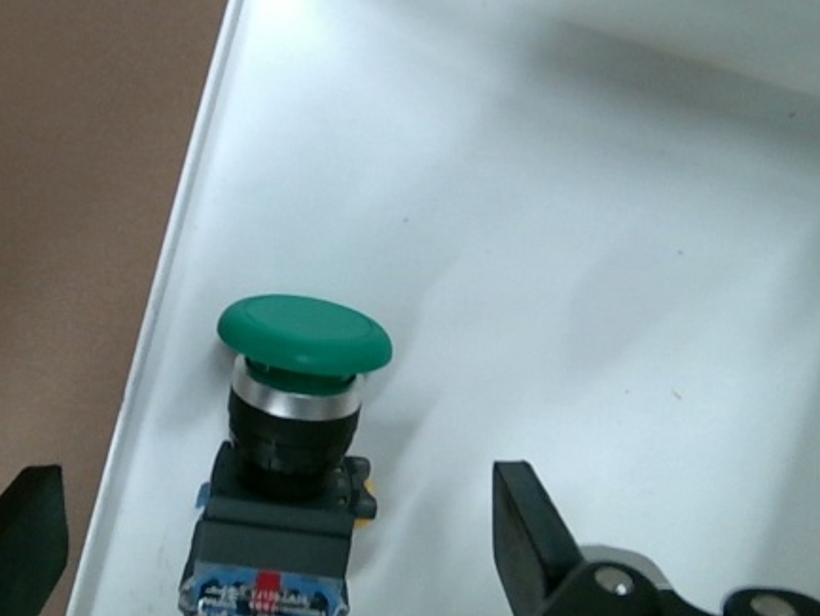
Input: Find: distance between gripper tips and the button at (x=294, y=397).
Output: Around 2.7 centimeters
